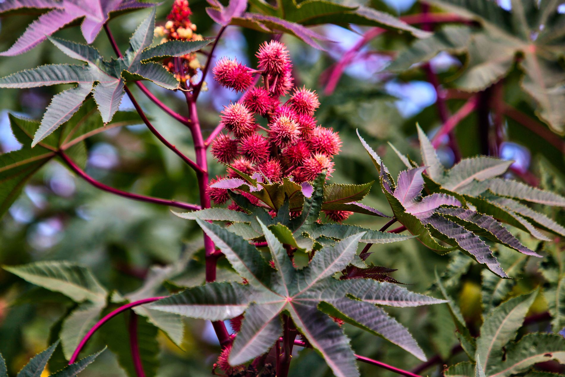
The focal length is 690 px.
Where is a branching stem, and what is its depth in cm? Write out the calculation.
Position in the image: (121, 192)
Opposite edges: (59, 153), (199, 209)
Size in the image = sqrt((199 - 59)^2 + (209 - 153)^2) = 151 px
Real size ≈ 11.1 cm
Distance from the camera = focal length * real size / size in the image = 690 * 11.1 / 151 = 50.7 cm
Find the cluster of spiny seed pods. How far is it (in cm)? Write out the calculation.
Position in the image: (281, 130)
Opposite edges: (234, 59), (334, 220)
Size in the image = sqrt((334 - 234)^2 + (220 - 59)^2) = 190 px
Real size ≈ 12.1 cm
Distance from the camera = focal length * real size / size in the image = 690 * 12.1 / 190 = 43.9 cm
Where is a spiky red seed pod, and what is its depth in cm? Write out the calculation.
Position in the image: (232, 74)
Opposite edges: (215, 65), (251, 84)
Size in the image = sqrt((251 - 215)^2 + (84 - 65)^2) = 41 px
Real size ≈ 2.6 cm
Distance from the camera = focal length * real size / size in the image = 690 * 2.6 / 41 = 43.8 cm
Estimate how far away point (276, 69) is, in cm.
44.6
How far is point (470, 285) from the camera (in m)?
0.71
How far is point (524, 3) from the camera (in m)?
0.71
